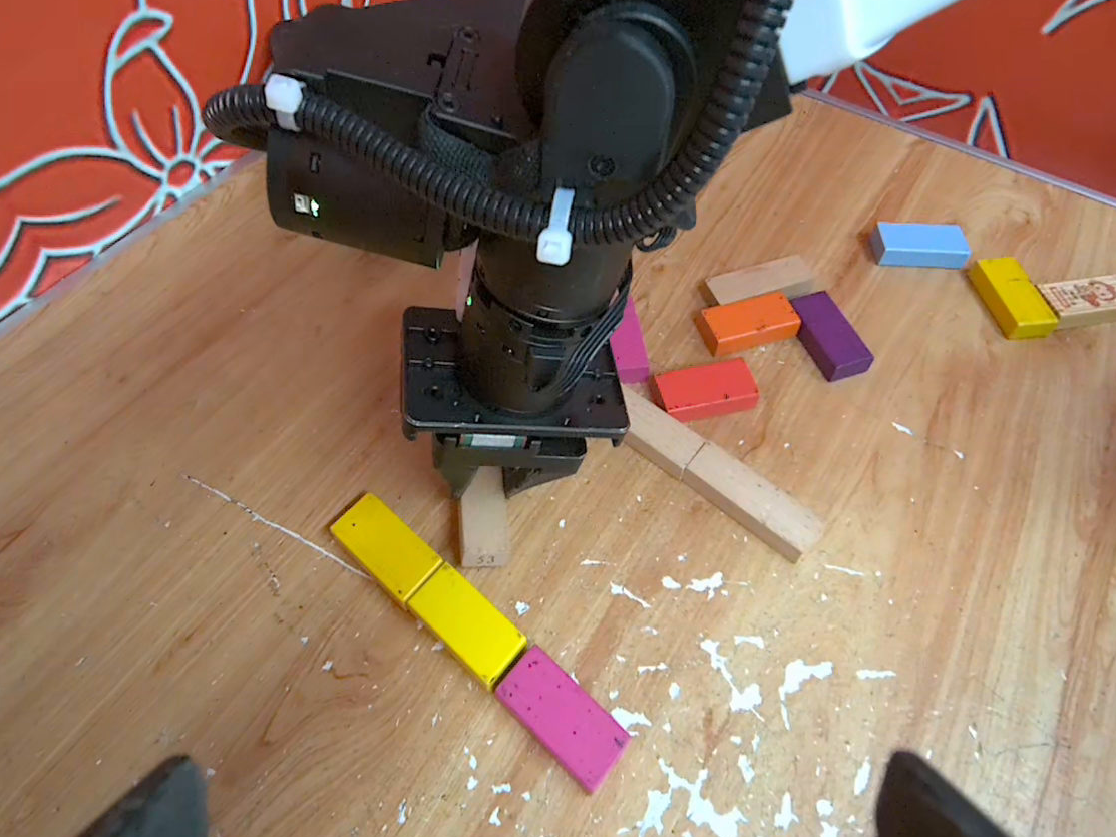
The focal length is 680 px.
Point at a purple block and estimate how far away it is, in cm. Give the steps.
Position in the image: (830, 333)
Edge pixels: (799, 295), (855, 375)
Size in pixels = sqrt((855 - 799)**2 + (375 - 295)**2) = 98 px
Physical size ~ 6.4 cm
Depth = focal length * physical size / size in pixels = 680 * 6.4 / 98 = 44.4 cm
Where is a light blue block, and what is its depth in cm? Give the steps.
Position in the image: (920, 243)
Edge pixels: (870, 243), (969, 247)
Size in pixels = sqrt((969 - 870)**2 + (247 - 243)**2) = 99 px
Physical size ~ 7.0 cm
Depth = focal length * physical size / size in pixels = 680 * 7.0 / 99 = 48.1 cm
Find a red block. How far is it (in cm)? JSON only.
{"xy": [705, 388], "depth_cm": 41.9}
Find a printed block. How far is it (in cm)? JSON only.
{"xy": [1091, 303], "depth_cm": 45.8}
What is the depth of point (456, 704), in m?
0.33
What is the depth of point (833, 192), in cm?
54.5
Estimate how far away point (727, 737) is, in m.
0.32
